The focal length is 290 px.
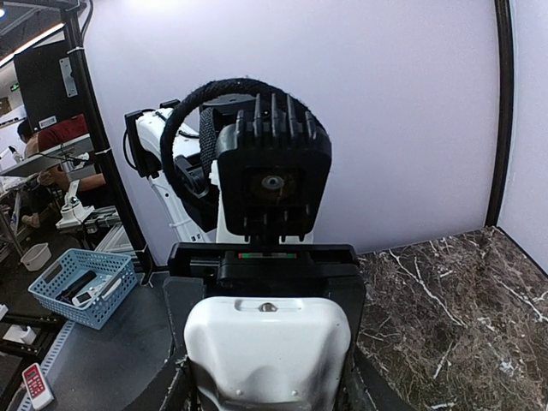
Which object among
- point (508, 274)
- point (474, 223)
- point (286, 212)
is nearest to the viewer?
point (286, 212)

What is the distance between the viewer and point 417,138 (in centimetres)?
62.2

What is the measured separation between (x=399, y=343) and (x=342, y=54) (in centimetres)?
57.6

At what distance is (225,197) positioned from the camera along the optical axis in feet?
0.358

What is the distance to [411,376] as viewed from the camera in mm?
386

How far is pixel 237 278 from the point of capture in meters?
0.127

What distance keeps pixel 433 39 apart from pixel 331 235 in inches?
21.30

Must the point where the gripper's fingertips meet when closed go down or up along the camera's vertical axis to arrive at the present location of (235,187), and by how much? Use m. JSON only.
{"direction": "up", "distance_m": 0.059}

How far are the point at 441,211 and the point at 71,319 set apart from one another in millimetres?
1028

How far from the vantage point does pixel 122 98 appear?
57.6 cm

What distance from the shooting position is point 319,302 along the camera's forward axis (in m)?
0.081

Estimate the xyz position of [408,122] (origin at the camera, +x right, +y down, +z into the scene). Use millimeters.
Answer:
(330, -192, 606)

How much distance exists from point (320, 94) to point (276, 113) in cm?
54.3

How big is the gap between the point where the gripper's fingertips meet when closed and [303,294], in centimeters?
4.0

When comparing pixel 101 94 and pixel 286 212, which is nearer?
pixel 286 212

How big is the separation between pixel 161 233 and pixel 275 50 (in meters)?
0.524

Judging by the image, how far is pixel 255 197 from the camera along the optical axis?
109mm

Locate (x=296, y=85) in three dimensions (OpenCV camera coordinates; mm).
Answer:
(64, -251, 573)

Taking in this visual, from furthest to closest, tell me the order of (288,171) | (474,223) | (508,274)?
(474,223)
(508,274)
(288,171)

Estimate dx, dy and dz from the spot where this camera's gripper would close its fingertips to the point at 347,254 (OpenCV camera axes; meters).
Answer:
(0.043, -0.026, 0.059)

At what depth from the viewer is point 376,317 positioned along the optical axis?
517 millimetres

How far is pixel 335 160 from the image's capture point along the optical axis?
2.116 feet

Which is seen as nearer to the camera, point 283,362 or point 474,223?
point 283,362

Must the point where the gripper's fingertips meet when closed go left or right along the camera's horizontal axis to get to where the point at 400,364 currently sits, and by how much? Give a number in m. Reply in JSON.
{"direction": "right", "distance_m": 0.227}

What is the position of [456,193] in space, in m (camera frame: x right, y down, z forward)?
(0.519, -0.035, 0.683)

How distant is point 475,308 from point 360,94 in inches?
20.09

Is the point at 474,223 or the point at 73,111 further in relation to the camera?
the point at 474,223
